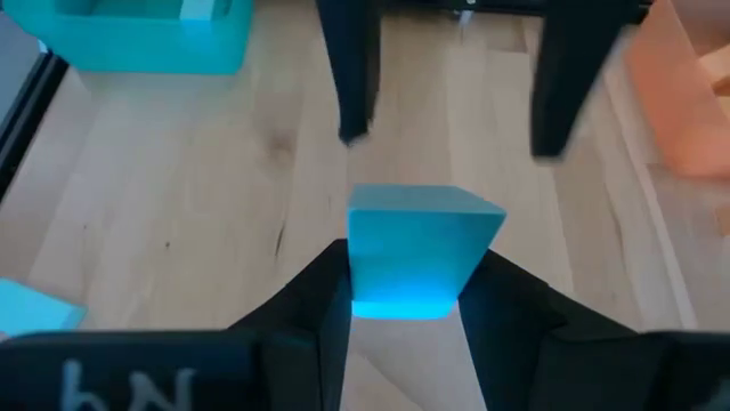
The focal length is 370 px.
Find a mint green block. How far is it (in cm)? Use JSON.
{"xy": [422, 227], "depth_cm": 7.7}
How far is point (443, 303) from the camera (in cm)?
9.5
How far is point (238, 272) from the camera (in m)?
0.286
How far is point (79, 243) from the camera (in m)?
0.290
